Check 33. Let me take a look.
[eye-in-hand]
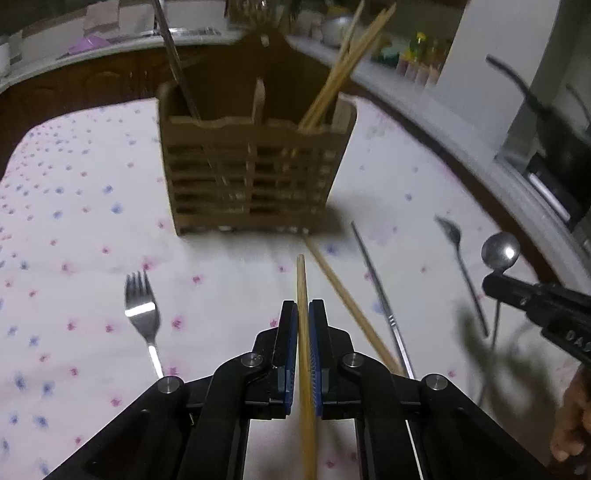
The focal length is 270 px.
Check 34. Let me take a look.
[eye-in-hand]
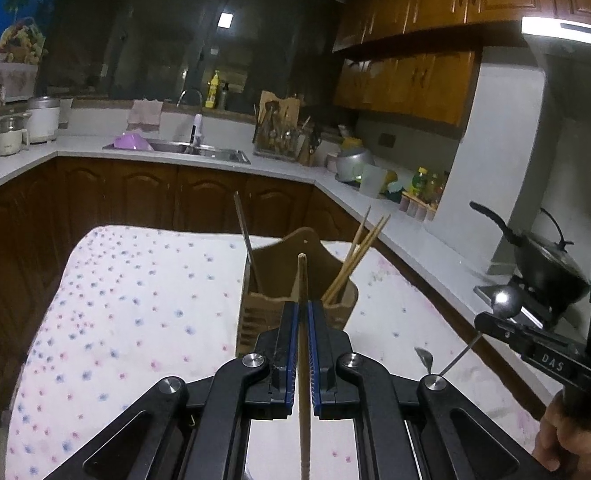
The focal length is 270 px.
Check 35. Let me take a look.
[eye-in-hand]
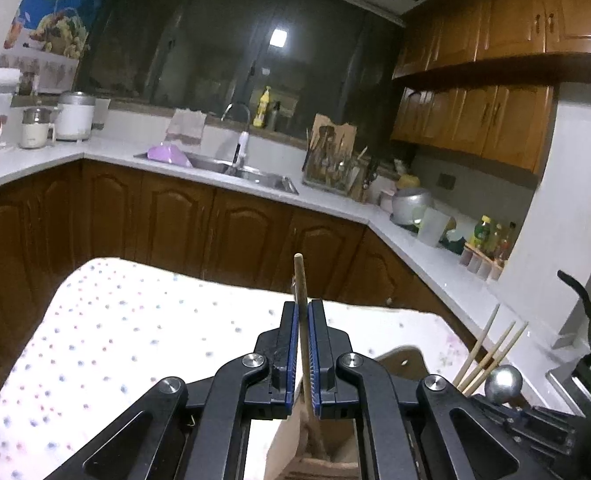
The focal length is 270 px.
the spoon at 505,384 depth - 14.5 centimeters
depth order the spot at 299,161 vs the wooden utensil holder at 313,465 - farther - the spot at 299,161
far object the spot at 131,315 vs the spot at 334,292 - the spot at 334,292
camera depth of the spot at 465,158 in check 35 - 126.2 centimeters
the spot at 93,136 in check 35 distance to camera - 131.1 centimeters
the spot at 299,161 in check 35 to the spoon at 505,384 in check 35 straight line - 162.1 centimeters
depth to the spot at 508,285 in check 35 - 73.5 centimeters
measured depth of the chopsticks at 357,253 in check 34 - 37.3 centimeters
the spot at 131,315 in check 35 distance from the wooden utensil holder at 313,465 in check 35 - 33.5 centimeters
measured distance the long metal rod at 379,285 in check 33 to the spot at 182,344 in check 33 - 18.5 centimeters
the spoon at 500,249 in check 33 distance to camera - 16.9 centimeters
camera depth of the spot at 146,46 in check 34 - 135.5 centimeters
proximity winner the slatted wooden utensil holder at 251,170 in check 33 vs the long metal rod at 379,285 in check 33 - the slatted wooden utensil holder
